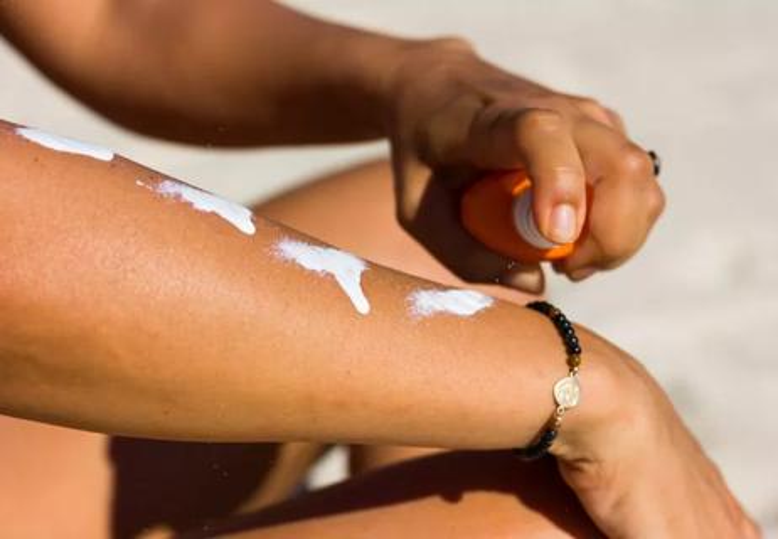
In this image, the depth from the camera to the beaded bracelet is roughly thirty-one inches.
